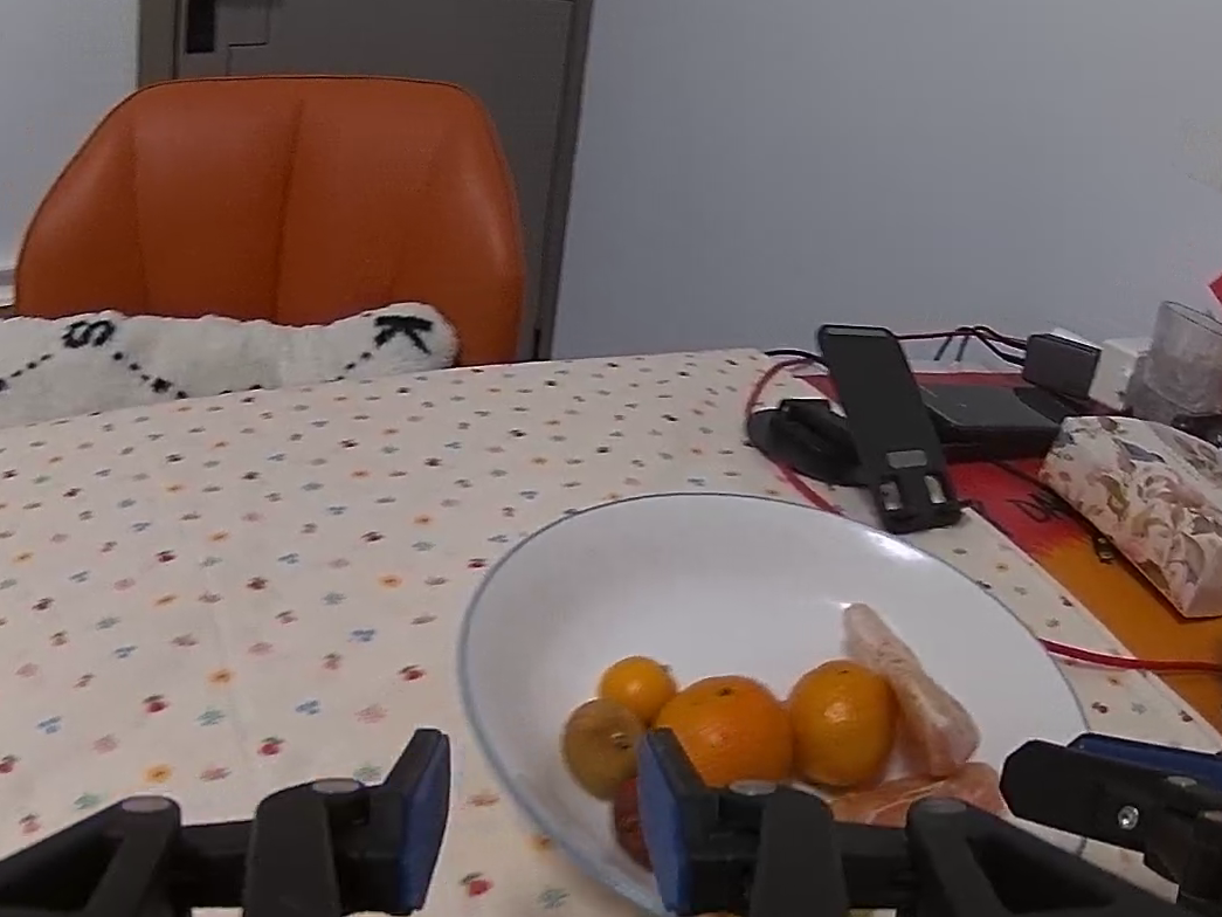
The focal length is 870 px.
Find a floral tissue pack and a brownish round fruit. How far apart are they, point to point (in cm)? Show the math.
Floral tissue pack: pixel (1157, 494), depth ~ 38.4 cm
Brownish round fruit: pixel (603, 745), depth ~ 23.6 cm
Difference in the image plane ~ 32.2 cm
Depth difference = 38.4 - 23.6 = 14.8 cm
Distance = sqrt(difference in the image plane**2 + depth difference**2) = sqrt(32.2**2 + 14.8**2) = 35.4 cm
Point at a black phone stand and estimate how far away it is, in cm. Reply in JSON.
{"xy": [893, 441], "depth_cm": 42.3}
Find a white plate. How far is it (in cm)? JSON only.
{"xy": [736, 558], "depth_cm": 32.8}
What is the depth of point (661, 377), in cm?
53.0
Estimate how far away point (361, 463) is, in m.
0.41
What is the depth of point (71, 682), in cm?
26.3
